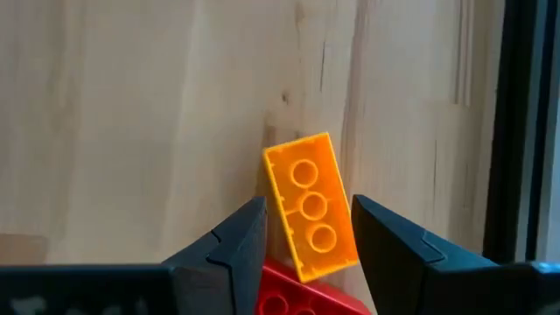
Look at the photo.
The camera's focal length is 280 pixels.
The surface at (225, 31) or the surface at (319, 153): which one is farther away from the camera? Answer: The surface at (225, 31).
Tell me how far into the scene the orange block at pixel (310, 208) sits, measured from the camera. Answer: 131 millimetres.
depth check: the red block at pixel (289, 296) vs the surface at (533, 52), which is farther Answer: The surface at (533, 52).
